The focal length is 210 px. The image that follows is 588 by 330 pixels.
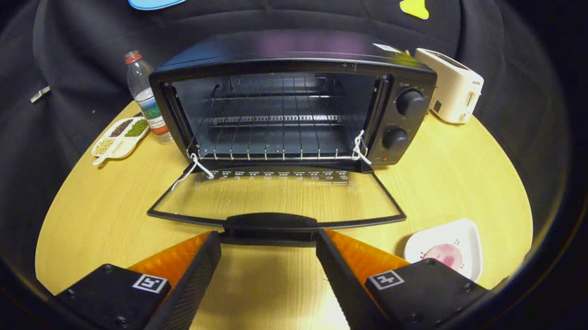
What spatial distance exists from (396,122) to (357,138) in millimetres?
63

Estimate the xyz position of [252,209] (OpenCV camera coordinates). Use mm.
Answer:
(-58, 74, 285)

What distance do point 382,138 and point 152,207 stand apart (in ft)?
1.229

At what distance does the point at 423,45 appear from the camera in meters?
0.537

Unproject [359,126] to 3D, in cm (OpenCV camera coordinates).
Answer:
(9.5, -6.1, 27.9)

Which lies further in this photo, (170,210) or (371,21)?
(371,21)

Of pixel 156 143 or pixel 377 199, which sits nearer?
pixel 377 199

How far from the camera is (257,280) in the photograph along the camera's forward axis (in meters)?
0.218

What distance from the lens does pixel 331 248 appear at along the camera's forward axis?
0.403 feet

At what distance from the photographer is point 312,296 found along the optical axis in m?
0.203

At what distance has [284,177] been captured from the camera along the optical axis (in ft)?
1.052

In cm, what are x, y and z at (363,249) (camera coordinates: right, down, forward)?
(4.5, 6.1, 11.6)

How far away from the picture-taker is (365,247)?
117 mm

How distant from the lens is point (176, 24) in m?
0.389

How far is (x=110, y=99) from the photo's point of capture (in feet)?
1.651

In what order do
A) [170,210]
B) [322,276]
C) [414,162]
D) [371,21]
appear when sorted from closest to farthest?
[322,276], [170,210], [414,162], [371,21]

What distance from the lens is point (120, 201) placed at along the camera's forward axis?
0.922ft

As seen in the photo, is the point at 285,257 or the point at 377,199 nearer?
the point at 285,257

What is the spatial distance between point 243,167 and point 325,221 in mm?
163

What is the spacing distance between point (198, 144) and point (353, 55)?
25.0 cm

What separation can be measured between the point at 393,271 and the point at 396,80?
214 millimetres

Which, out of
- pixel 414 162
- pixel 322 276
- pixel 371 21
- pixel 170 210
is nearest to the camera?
pixel 322 276

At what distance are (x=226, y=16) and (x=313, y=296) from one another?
2.382 ft
